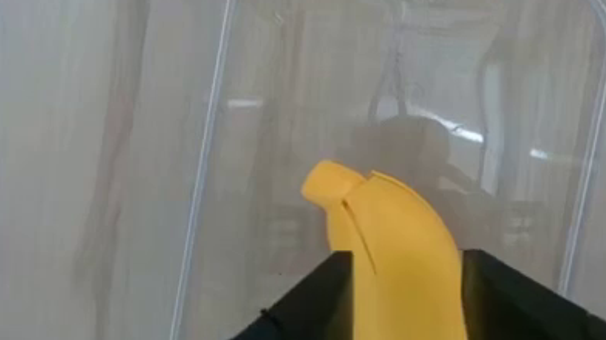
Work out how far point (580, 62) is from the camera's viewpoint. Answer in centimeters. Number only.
15
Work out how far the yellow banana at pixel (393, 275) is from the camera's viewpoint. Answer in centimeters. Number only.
12
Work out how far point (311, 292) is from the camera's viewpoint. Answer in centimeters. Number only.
8
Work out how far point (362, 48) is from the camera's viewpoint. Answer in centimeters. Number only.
16
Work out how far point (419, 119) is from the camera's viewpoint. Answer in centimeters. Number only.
15
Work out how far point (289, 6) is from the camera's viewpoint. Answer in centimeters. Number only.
16
